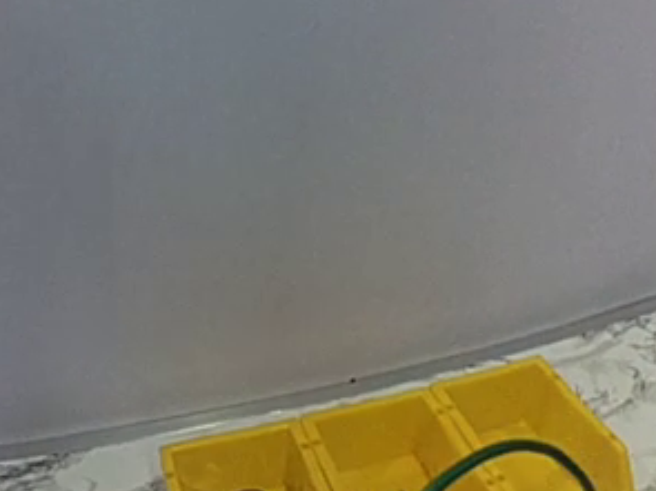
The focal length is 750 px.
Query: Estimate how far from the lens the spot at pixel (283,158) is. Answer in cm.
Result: 63.3 cm.
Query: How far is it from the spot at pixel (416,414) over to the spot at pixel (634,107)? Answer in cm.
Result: 39.4 cm.
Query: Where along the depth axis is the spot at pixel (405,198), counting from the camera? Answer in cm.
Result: 69.7 cm.
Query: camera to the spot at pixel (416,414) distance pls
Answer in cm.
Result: 65.7 cm.
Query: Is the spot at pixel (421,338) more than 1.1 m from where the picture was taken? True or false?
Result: False.
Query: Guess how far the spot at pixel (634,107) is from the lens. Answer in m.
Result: 0.742 m.
